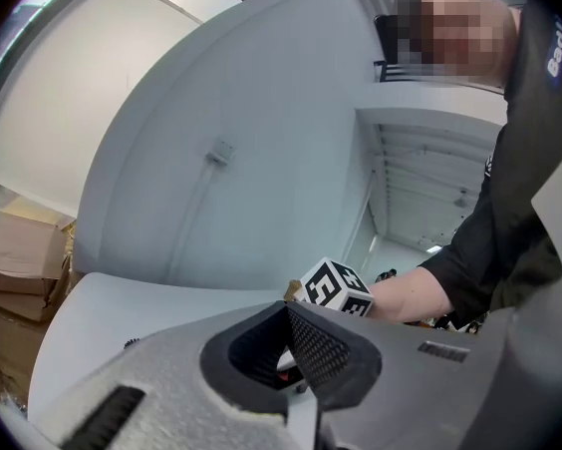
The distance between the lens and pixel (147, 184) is 36.9 centimetres.
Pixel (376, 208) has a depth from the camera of 258.0 centimetres.
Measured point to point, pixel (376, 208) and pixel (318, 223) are 214.4 centimetres apart.
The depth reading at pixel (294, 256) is 101.3 centimetres.
